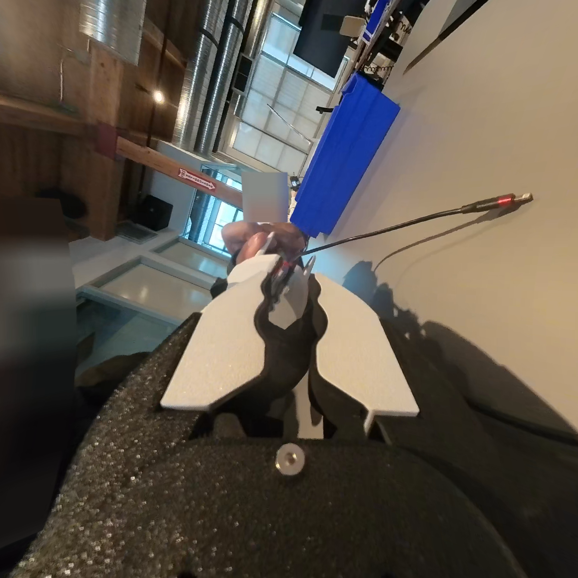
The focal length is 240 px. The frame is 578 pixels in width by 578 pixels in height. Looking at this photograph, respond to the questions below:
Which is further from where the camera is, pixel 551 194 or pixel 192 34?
pixel 192 34

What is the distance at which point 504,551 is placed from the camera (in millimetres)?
38

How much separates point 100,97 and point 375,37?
2.932 m

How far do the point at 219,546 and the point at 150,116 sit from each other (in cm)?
528.0

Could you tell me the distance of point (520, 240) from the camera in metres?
0.138

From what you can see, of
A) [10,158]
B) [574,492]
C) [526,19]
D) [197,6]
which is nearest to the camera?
[574,492]

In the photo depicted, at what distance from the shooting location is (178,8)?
10.993 ft

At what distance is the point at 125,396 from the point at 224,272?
4185 mm

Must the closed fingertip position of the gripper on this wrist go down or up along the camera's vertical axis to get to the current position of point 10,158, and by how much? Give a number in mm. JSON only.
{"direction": "up", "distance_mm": 1208}

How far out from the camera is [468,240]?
0.564 feet

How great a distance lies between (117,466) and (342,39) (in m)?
6.511

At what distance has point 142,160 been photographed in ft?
9.228

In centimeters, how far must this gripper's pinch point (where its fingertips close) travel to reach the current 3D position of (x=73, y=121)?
350.5

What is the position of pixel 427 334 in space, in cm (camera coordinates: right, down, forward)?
(10.0, 3.2, 17.5)

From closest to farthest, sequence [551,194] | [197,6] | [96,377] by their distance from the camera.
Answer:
[551,194] < [96,377] < [197,6]

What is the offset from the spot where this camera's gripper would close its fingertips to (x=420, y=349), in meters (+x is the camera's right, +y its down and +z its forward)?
(0.095, 0.054, 0.032)

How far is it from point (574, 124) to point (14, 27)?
3604 millimetres

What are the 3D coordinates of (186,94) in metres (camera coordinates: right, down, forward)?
(-1.666, -3.158, 3.929)

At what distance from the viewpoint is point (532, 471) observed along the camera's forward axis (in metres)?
0.096

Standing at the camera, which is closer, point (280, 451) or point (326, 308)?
point (280, 451)

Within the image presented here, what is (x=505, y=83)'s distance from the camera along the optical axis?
201 mm

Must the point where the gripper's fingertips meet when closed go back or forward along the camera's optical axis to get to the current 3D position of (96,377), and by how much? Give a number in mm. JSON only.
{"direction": "forward", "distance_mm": 213}

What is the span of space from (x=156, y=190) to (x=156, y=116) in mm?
1171

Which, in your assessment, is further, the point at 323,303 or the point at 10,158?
the point at 10,158

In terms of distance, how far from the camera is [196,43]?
143.84 inches

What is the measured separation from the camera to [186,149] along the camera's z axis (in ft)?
14.397

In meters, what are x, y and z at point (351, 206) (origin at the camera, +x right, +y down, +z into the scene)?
(0.126, -0.167, 0.490)
